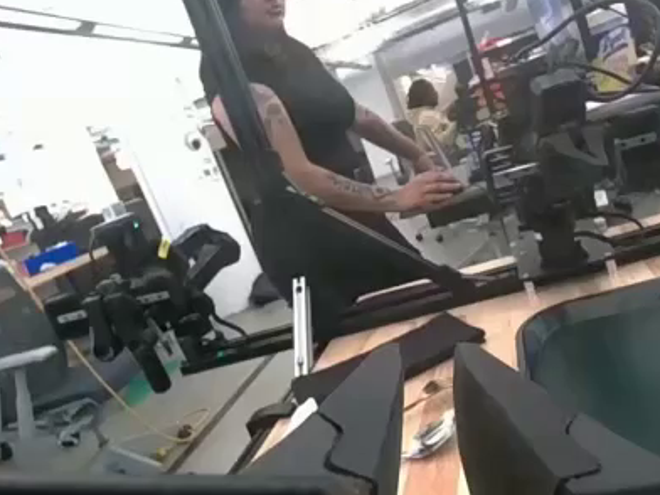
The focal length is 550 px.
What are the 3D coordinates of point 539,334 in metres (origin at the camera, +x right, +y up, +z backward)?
(0.229, -0.095, -0.575)

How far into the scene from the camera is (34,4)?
3871 millimetres

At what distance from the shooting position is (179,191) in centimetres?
445.8

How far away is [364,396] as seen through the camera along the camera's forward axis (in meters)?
0.078

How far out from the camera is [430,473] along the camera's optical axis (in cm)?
43.1

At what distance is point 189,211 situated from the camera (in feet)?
14.710

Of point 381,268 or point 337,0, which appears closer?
point 381,268

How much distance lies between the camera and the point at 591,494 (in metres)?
0.051

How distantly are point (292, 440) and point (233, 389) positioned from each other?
84.6cm

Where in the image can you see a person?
(297, 132)

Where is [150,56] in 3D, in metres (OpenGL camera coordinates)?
(-1.389, 1.486, -4.427)

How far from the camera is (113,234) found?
2.793ft

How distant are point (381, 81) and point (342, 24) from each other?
0.447m

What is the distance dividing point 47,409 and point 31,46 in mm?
2632

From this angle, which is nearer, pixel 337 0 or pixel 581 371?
pixel 581 371

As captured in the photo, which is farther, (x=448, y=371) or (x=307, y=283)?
(x=307, y=283)

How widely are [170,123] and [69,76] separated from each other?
74.8cm

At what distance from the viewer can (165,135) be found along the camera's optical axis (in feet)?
14.538
